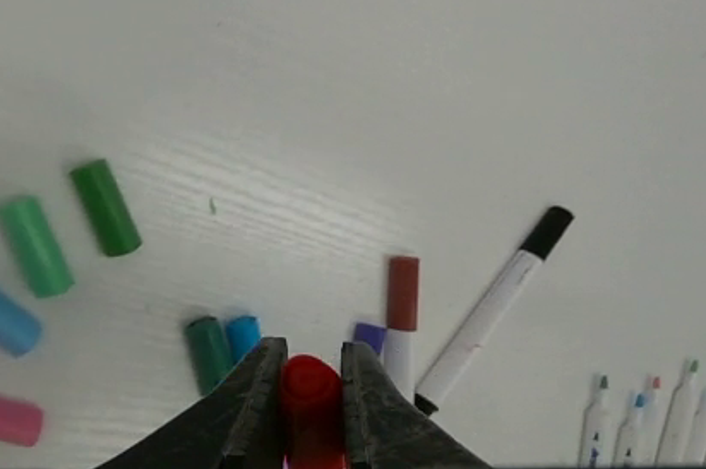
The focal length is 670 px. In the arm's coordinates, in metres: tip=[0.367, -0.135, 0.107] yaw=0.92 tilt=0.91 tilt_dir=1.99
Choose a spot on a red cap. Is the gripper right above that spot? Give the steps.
Red cap: pixel (311, 389)
Going straight down, the gripper lands at: (176, 299)
Offset right in the image ≈ -0.013 m, ignoring height (the point only appears right of the landing spot because of the viewpoint)
Offset up in the image ≈ -0.001 m
Image right, in the arm's axes = (cos(yaw), sin(yaw)) = (cos(0.92), sin(0.92)) = (0.606, 0.796)
Image up, in the arm's axes = (-sin(yaw), cos(yaw)) = (-0.796, 0.606)
Move = offset right × image right + offset up × image up = -0.013 × (0.606, 0.796) + (-0.001) × (-0.796, 0.606) = (-0.007, -0.011) m
Target = tip + move = (0.367, -0.135) + (-0.007, -0.011) = (0.360, -0.146) m
Length of the move = √((-0.007)² + (-0.011)²) = 0.013 m
Lined up (within 0.02 m)? 0.013 < 0.02, so yes
